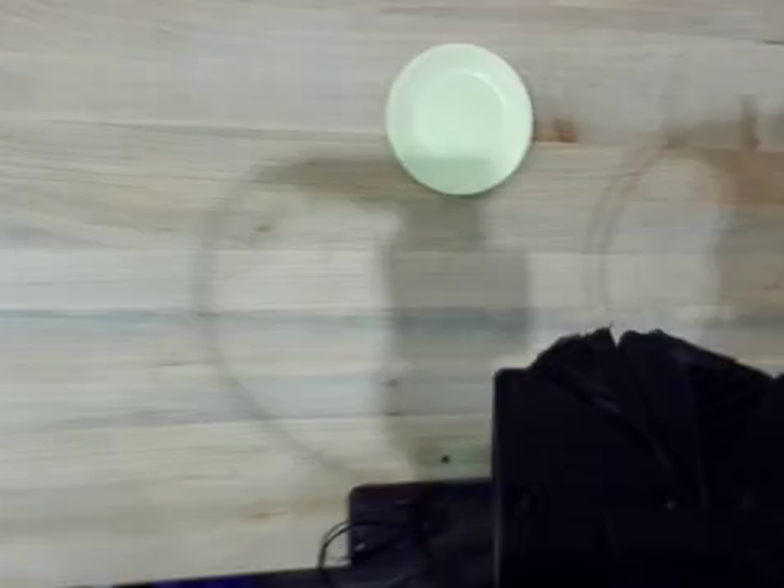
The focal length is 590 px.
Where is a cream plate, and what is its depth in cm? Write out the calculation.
Pixel: (458, 100)
Endpoints: (458, 44), (458, 193)
Size in pixels = 193 - 44 = 149 px
Real size ≈ 11.5 cm
Depth = focal length · real size / size in pixels = 590 · 11.5 / 149 = 45.5 cm
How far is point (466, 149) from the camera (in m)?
0.48
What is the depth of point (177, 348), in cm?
46.4
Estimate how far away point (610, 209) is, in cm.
50.8
